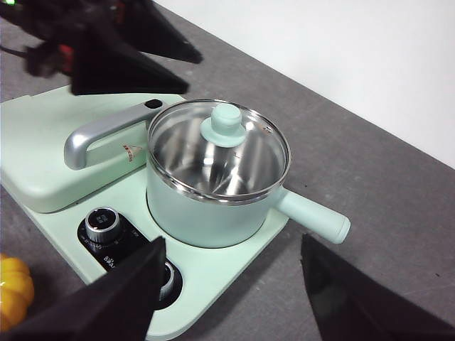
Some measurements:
To wedge a folded napkin into the gap between the knob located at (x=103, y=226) and the pumpkin, which side of the pumpkin should it go against, from the camera's view: left or right? Answer: Right
Which word, right or left, makes 'the knob is not to the ___ of the gripper' false from the camera's view? Answer: Left
Reading the camera's view from left to right, is the gripper reached after the pumpkin? Answer: Yes
